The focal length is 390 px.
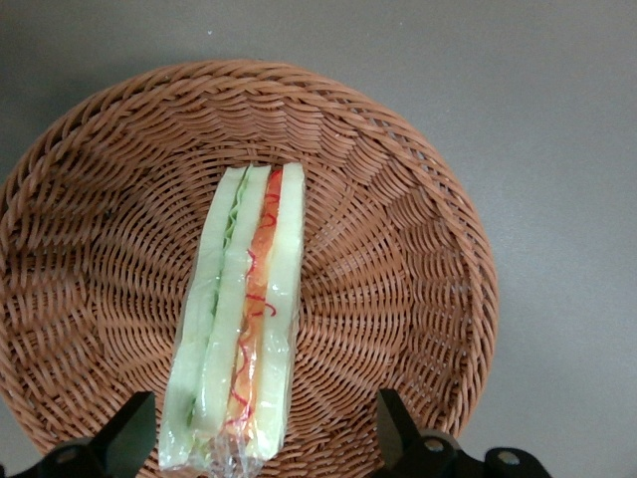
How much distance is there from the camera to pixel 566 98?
9.83 inches

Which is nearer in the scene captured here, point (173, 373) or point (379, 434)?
point (379, 434)

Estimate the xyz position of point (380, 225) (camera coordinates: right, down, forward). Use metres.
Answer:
(0.038, -0.012, 0.248)

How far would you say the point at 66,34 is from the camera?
0.23 m

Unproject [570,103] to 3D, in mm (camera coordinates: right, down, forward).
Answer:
(163, -92, 251)

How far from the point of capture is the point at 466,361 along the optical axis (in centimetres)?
22.7

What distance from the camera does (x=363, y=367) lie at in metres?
0.27

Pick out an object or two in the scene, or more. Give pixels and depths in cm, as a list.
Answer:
- sandwich (244, 320): 16.9 cm

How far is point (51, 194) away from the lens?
20.9 cm

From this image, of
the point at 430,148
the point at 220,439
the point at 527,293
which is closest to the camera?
the point at 220,439

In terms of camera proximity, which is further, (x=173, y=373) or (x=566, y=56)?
(x=566, y=56)

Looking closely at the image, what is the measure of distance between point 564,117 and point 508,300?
13.0cm

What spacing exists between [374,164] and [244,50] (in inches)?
4.32

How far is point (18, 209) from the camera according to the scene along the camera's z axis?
201 millimetres

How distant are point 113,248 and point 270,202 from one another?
4.80 inches

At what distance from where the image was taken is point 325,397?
0.901 ft

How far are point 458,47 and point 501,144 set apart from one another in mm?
68

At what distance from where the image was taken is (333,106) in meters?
0.19
